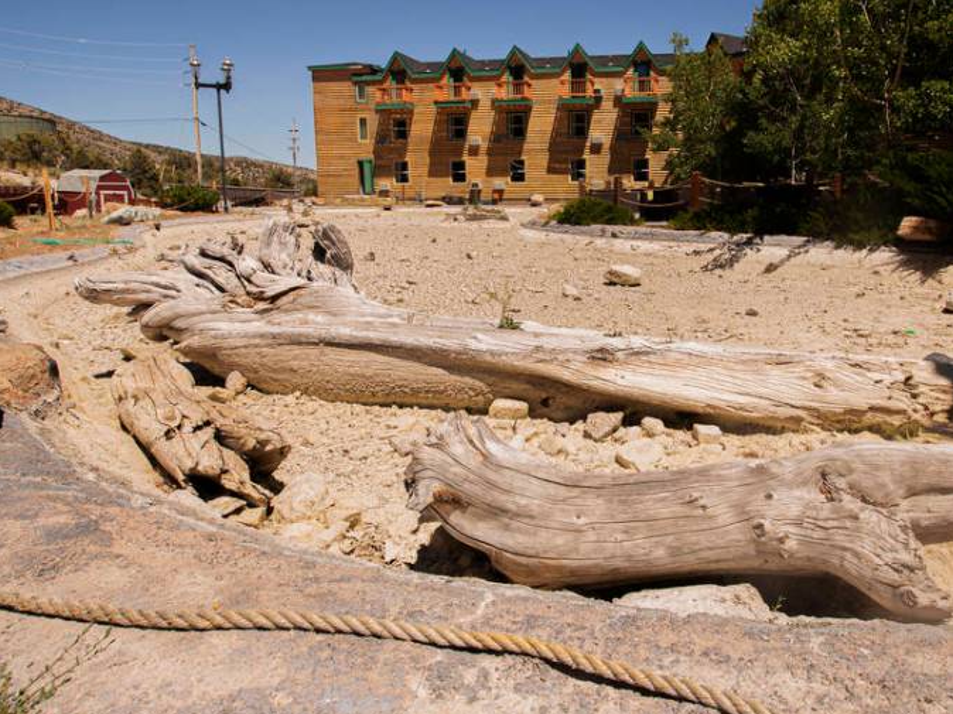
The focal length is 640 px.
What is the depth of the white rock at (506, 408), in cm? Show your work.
Opposite edges: (488, 408), (529, 411)
Physical span ≈ 38.3 cm
Span in the image = √((529 - 488)² + (411 - 408)²) = 41 px
Depth = focal length × physical span / span in the image = 640 × 38.3 / 41 = 597.9 cm
